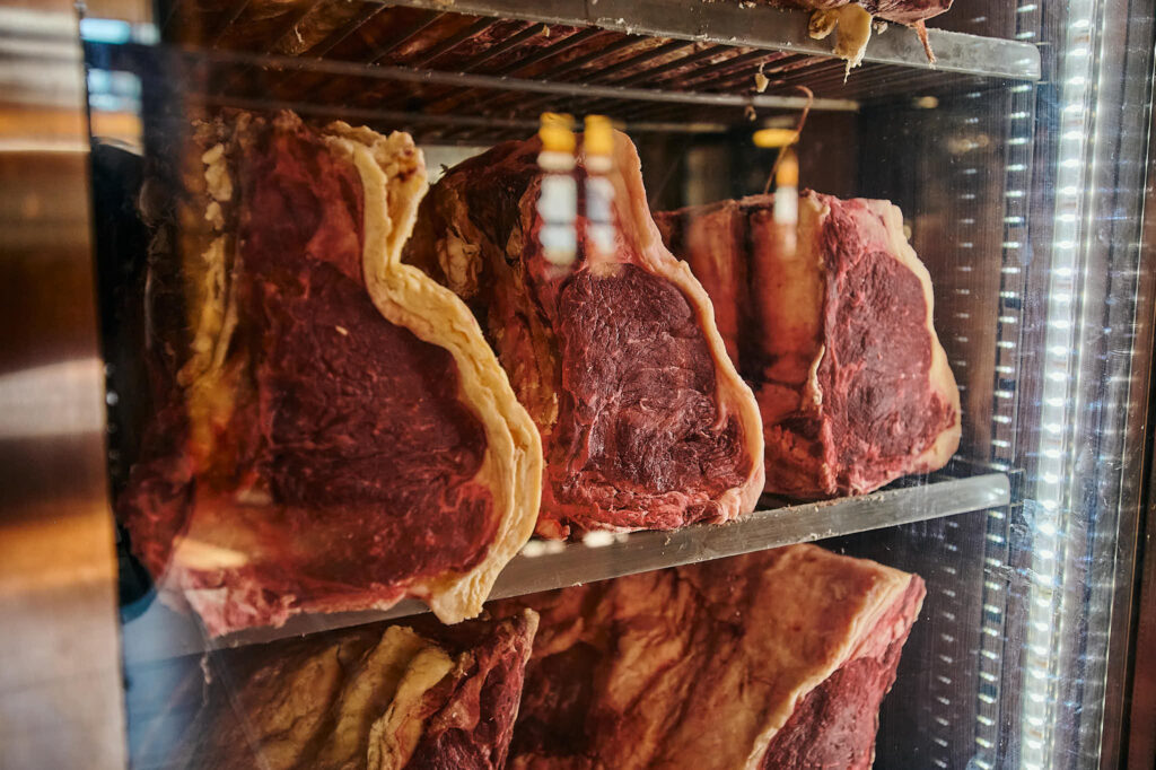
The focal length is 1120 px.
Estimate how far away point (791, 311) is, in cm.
70.5
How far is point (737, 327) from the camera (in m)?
0.732
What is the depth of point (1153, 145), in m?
0.715
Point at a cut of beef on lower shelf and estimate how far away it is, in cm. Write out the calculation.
Position in the image: (316, 391)
Opposite edges: (246, 113), (367, 604)
Size in the image = √((367 - 246)² + (604 - 113)²) = 506 px
Physical size ≈ 23.7 cm
Depth = focal length × physical size / size in the image = 1120 × 23.7 / 506 = 52.5 cm
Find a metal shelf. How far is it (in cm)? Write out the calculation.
Position in the image: (615, 557)
Opposite edges: (130, 646), (1004, 487)
Size in the image = √((1004 - 130)² + (646 - 487)²) = 888 px
Physical size ≈ 50.6 cm
Depth = focal length × physical size / size in the image = 1120 × 50.6 / 888 = 63.8 cm
